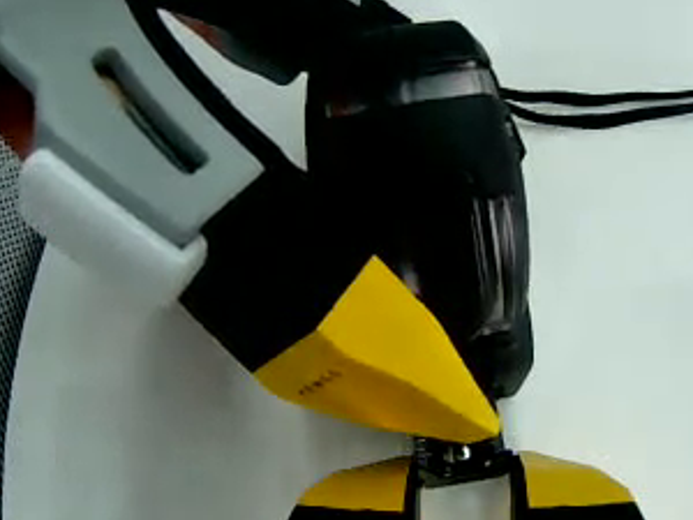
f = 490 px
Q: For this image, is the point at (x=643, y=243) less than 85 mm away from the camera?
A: Nope
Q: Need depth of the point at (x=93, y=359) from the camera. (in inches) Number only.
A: 6.9
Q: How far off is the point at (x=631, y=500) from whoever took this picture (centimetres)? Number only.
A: 7.0
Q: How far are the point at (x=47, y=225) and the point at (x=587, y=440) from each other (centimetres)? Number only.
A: 13.5
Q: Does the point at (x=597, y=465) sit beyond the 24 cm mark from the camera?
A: Nope
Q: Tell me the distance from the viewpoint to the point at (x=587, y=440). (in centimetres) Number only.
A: 11.7
